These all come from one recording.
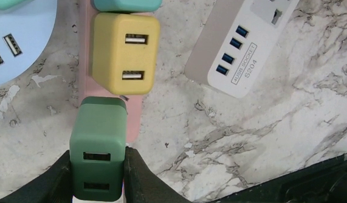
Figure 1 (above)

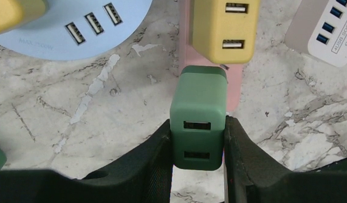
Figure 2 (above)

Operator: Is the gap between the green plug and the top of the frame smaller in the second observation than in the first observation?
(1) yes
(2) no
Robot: 1
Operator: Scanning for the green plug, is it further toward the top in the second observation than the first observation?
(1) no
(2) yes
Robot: 2
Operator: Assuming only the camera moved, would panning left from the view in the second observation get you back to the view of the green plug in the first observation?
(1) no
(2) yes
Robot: 1
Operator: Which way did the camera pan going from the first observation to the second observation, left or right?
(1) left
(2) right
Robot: 1
